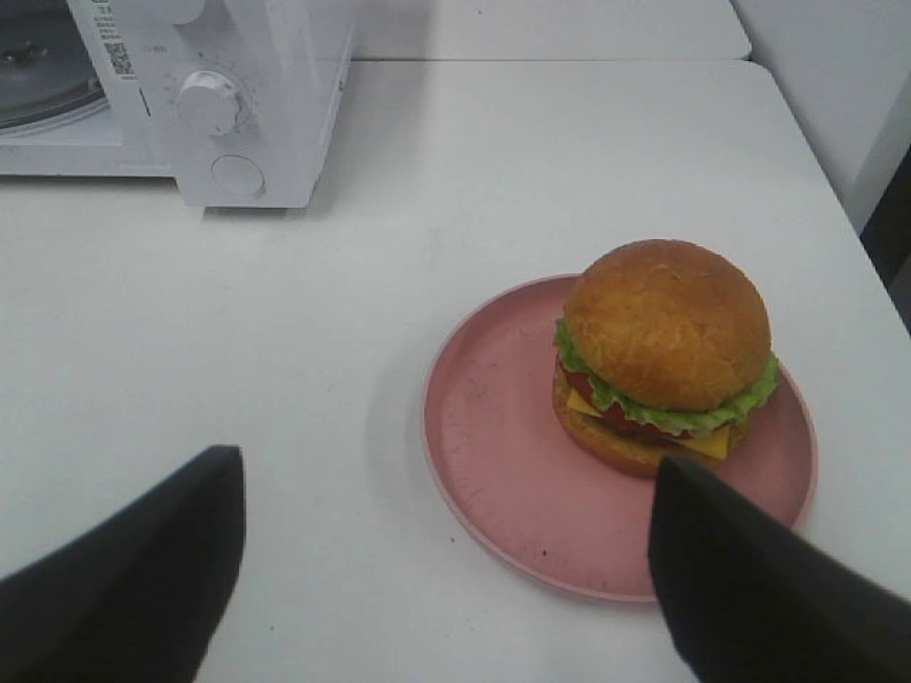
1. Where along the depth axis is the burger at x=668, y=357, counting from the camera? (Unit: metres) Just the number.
0.326
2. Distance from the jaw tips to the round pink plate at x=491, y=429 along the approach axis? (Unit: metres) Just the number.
0.246
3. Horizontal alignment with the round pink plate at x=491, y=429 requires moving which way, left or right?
right
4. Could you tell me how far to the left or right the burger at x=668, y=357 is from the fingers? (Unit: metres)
right 0.101
